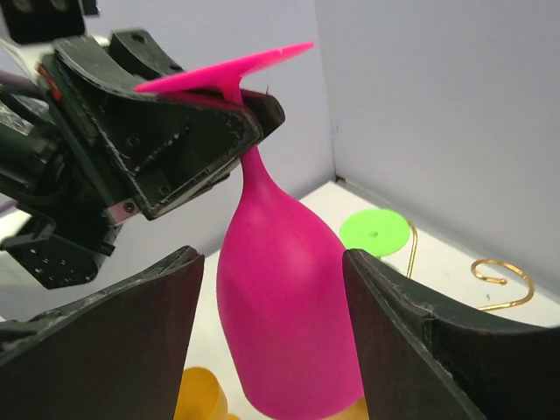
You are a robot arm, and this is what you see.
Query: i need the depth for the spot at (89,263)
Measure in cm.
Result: 27.8
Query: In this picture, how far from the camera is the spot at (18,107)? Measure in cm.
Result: 22.3
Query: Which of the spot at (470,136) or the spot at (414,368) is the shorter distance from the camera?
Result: spot at (414,368)
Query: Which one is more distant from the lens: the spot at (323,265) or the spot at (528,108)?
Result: spot at (528,108)
